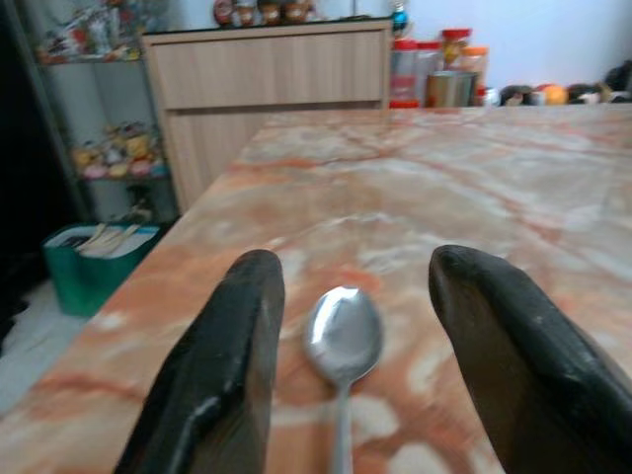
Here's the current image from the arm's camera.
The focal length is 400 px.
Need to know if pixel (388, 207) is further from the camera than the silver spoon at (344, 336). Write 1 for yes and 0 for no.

1

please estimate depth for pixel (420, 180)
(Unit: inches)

17.4

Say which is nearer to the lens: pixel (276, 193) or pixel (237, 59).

pixel (276, 193)

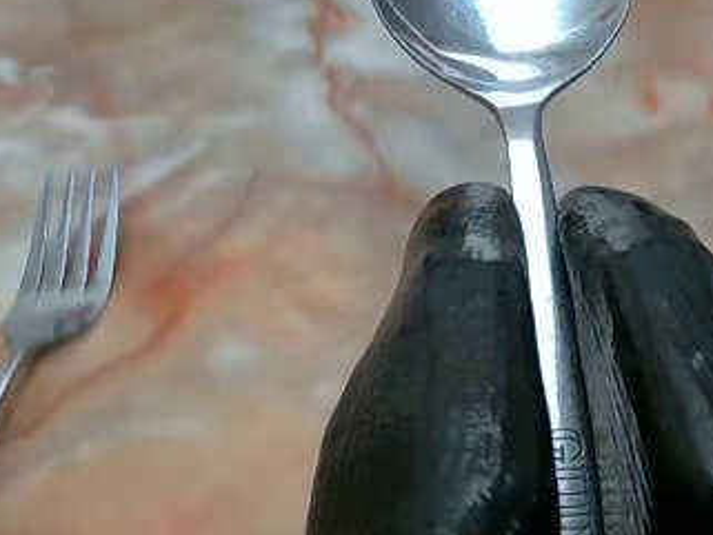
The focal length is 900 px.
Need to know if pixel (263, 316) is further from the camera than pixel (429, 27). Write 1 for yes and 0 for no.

1

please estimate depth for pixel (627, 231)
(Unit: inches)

3.2

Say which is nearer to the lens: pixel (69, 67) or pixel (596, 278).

pixel (596, 278)

